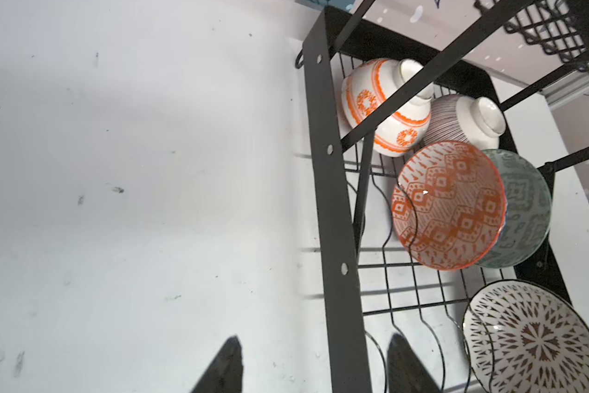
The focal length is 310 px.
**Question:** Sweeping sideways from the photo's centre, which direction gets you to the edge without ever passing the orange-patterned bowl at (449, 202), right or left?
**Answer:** Left

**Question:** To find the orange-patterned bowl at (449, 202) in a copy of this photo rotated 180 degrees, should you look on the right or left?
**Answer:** Left

